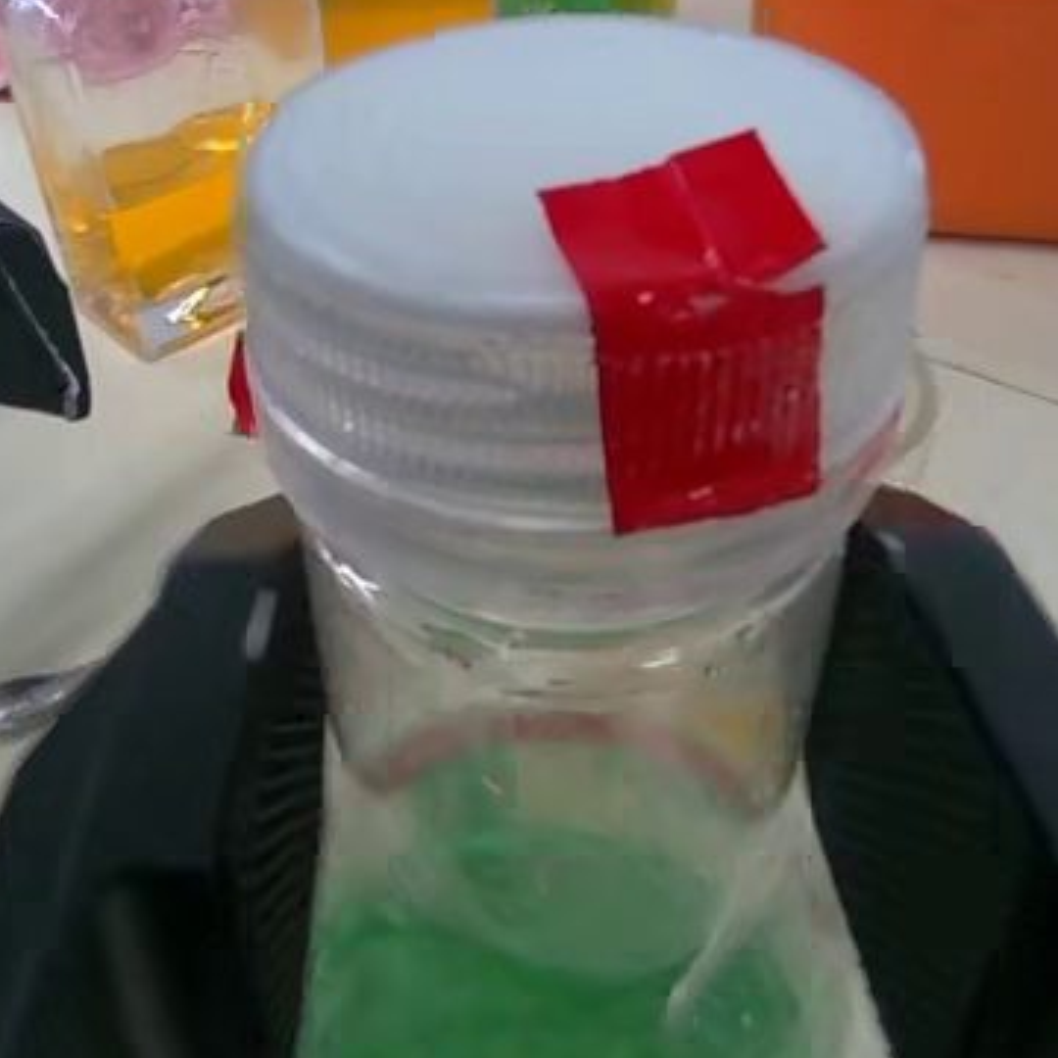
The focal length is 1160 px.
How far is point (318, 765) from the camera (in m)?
0.079
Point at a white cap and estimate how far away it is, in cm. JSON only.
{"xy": [418, 321], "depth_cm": 5.8}
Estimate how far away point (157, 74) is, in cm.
35.6
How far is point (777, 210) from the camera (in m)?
0.061
